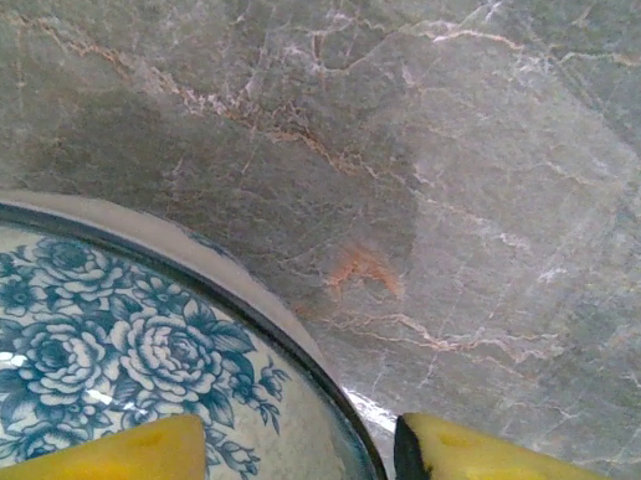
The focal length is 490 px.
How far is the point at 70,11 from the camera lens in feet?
0.313

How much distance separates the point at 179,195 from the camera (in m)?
0.111

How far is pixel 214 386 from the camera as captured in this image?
11.1cm

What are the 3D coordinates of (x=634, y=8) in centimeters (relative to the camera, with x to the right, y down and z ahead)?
(6.1, -4.5, 10.0)

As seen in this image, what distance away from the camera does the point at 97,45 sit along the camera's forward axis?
9.8cm

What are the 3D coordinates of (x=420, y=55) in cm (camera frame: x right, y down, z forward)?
(2.0, -3.7, 10.2)

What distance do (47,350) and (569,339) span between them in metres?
0.130

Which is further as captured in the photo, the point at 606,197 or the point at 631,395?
the point at 631,395

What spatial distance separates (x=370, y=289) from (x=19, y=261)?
3.09 inches

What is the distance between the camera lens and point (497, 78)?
0.104 meters

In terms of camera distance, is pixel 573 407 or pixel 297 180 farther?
pixel 573 407

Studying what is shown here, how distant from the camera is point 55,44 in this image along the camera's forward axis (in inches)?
3.83

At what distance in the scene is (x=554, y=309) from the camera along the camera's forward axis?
12.7 centimetres

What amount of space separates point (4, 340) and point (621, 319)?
0.491 feet

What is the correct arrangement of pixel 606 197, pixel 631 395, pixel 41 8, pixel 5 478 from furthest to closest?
pixel 631 395 → pixel 606 197 → pixel 41 8 → pixel 5 478

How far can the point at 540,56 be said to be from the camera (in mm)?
103

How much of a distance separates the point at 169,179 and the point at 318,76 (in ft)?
0.131

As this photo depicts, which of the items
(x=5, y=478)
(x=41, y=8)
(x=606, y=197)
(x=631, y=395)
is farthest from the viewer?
(x=631, y=395)

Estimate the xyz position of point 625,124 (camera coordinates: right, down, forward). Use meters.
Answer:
(0.065, -0.025, 0.109)

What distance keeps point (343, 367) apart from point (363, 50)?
0.079 meters

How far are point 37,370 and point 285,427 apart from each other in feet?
0.197

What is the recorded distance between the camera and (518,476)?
0.070 meters

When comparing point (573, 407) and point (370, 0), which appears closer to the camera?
point (370, 0)
